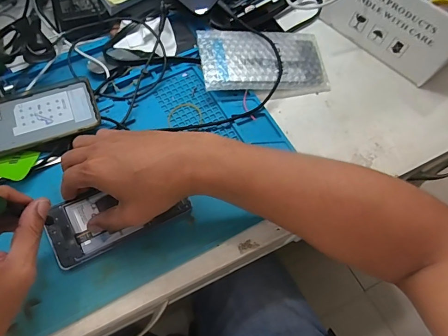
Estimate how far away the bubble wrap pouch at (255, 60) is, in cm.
46.5
